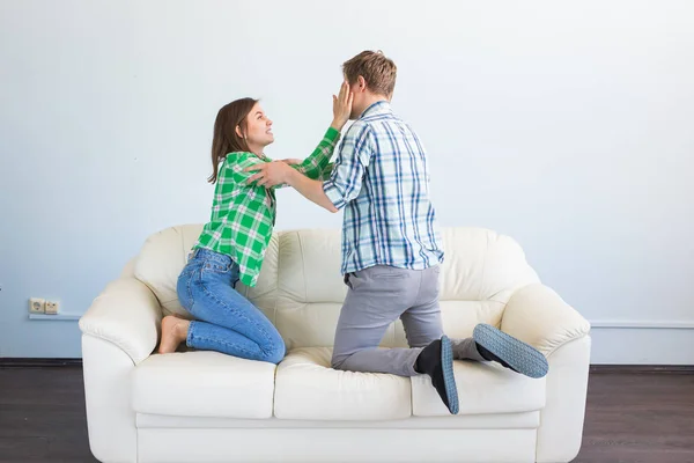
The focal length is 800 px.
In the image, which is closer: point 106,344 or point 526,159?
point 106,344

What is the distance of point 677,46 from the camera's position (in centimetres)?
386

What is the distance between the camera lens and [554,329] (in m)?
2.67

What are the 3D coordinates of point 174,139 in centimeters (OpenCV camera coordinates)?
(-84, -45, 386)

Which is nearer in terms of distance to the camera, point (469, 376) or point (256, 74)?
point (469, 376)

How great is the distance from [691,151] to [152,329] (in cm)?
274

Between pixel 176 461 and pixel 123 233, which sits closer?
pixel 176 461

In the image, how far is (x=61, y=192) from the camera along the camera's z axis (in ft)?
12.7

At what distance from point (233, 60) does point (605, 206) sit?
1970mm

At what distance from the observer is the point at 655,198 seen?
13.0ft

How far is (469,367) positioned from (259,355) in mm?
721

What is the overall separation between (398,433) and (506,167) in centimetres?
174

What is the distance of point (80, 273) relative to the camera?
12.9 ft

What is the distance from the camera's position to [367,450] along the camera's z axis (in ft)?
8.68

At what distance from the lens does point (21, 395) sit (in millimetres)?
3461

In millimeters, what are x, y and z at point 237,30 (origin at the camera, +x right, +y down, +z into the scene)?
(-524, -961, 3811)

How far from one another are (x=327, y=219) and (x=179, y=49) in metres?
1.09

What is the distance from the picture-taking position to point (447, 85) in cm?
388

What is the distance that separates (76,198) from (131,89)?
0.59m

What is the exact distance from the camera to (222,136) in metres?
2.93

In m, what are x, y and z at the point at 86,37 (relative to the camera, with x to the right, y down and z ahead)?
(-1.24, -0.92, 3.79)
